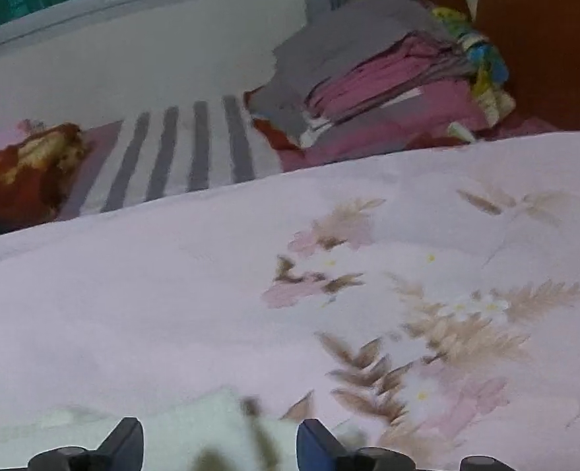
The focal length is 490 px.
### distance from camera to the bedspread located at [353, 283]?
The camera is separated from the bedspread located at [353, 283] by 266 mm.

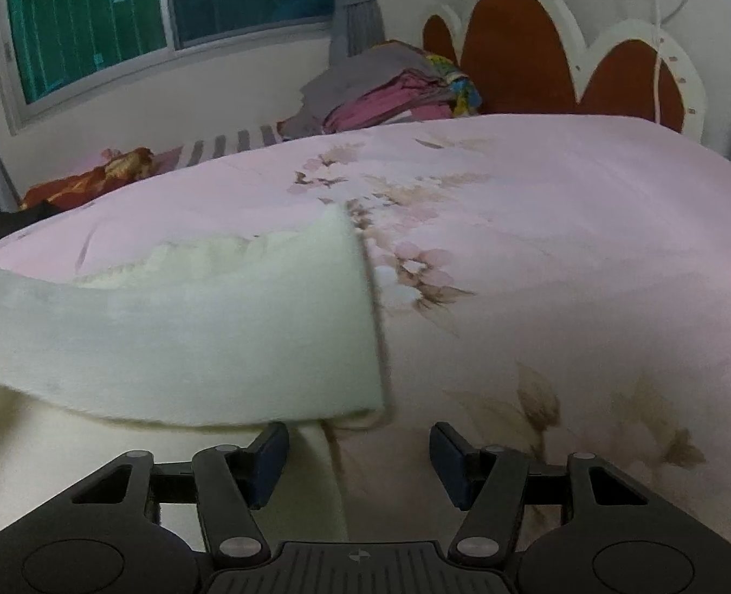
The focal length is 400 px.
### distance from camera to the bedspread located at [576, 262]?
The camera is separated from the bedspread located at [576, 262] by 232 mm.

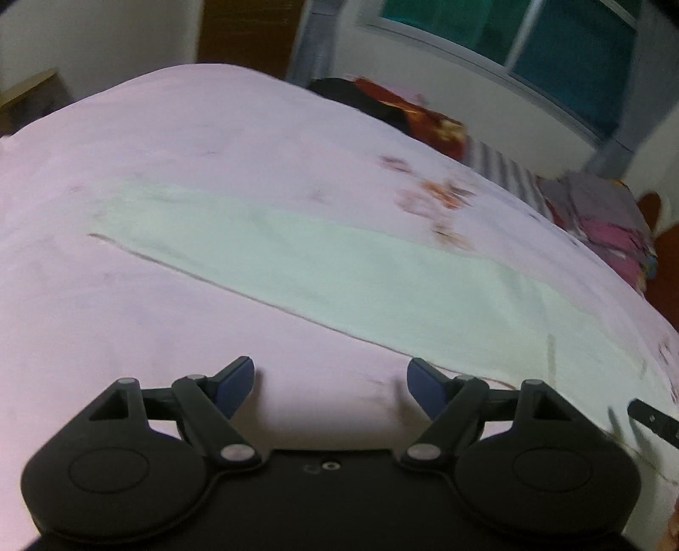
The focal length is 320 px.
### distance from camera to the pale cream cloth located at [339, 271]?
The camera is separated from the pale cream cloth located at [339, 271] by 218 mm.

